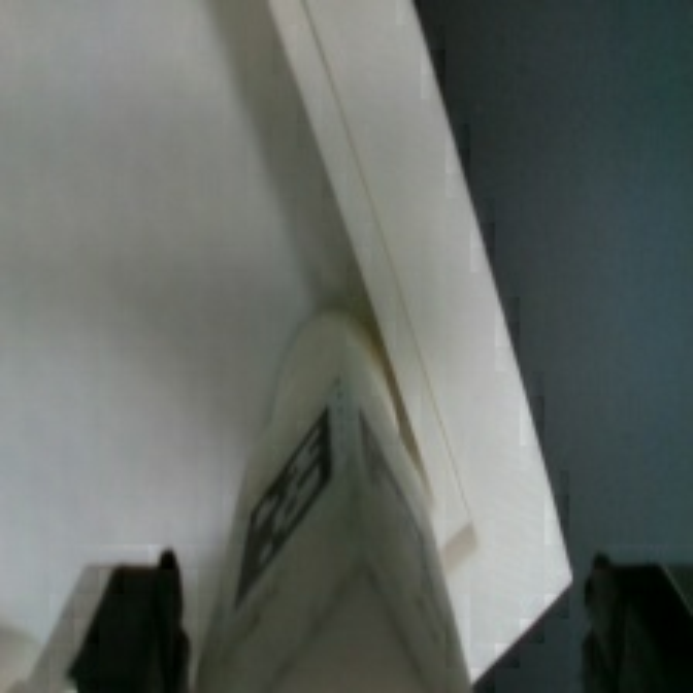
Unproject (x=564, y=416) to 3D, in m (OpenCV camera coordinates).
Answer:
(0.067, 0.013, 0.154)

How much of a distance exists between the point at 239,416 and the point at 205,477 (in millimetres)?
15

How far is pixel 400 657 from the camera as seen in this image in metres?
0.060

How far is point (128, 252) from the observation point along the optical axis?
13.4 cm

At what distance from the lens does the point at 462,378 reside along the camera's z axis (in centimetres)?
11.8

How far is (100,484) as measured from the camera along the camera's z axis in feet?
0.468

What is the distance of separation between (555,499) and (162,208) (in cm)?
12.9

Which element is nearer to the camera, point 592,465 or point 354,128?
point 354,128

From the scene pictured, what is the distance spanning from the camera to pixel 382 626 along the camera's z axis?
60 millimetres

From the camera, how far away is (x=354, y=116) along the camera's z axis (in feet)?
0.353

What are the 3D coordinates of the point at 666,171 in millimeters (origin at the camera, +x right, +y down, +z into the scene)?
(94, -28, 146)

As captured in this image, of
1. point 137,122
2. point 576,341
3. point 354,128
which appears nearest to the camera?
point 354,128

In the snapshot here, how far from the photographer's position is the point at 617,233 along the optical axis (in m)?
0.147

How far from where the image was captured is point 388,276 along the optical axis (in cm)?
11.4

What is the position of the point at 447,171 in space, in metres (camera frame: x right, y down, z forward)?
(0.022, -0.022, 0.110)

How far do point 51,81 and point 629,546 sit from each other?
189 mm

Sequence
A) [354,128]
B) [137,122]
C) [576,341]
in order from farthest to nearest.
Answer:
[576,341], [137,122], [354,128]

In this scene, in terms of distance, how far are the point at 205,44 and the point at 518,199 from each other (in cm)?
9.0

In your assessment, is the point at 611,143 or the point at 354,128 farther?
the point at 611,143

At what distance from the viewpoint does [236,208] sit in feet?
0.441

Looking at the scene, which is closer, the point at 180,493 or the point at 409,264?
the point at 409,264

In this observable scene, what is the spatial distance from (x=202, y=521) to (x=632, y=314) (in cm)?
13.6

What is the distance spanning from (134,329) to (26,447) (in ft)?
0.122
